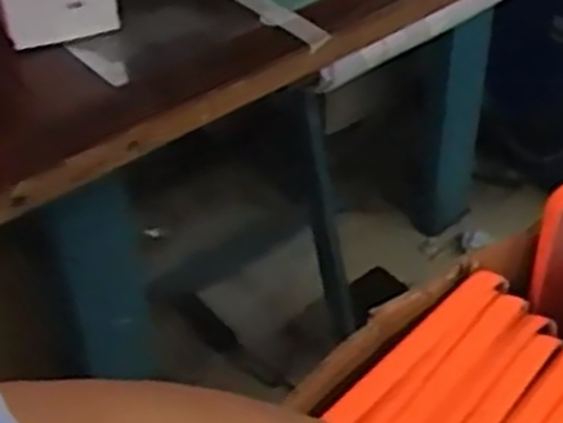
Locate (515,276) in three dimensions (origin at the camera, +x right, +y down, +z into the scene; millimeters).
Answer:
(172, 48, 665)

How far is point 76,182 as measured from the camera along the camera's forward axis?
673mm

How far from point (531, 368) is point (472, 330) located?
0.144ft

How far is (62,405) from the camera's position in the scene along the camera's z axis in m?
0.356

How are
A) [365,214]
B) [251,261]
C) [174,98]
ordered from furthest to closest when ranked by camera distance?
[365,214] > [251,261] > [174,98]

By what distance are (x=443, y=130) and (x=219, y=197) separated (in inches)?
15.83

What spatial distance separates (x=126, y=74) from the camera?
756mm

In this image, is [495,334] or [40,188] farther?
[40,188]

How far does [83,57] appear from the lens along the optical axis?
0.753 metres

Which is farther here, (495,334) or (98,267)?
(98,267)

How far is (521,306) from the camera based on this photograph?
2.010 ft

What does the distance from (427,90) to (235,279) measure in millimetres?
433

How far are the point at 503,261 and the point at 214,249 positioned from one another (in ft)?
3.161

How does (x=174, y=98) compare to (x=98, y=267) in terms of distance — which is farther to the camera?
(x=98, y=267)

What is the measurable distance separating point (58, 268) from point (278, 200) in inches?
17.82

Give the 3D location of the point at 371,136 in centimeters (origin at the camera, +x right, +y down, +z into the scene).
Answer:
(15.3, -12.8, 154.0)

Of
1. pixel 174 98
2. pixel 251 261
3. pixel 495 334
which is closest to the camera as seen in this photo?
pixel 495 334

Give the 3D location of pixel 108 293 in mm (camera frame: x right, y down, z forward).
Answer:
(-262, 124, 1413)

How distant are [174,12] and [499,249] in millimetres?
354

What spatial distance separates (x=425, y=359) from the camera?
0.575 meters

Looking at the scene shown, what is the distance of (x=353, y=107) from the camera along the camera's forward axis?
4.843 ft

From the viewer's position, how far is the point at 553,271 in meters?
0.654

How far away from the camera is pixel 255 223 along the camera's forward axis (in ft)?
5.281
